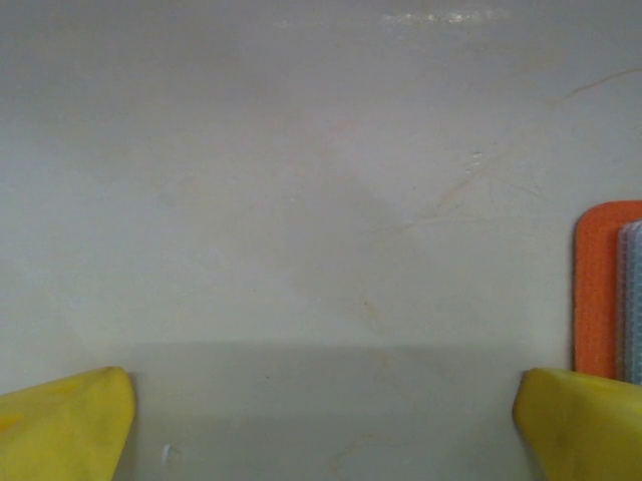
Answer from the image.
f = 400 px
1. Measure how much further back the spot at (305, 288) is relative to the spot at (623, 444). [centimeters]
2.7
2. Tell me the distance between the spot at (472, 421) and the spot at (417, 88). [centimeters]
7.8
3. What's the distance between the spot at (452, 290) and the spot at (305, 288)? [centimeters]
3.4
4. camera to the spot at (452, 290) distance pls
[centimeters]
9.0
5. Judge whether the spot at (417, 88) lies more than 5 cm away from the camera. Write 1 for yes and 0 for no.
1
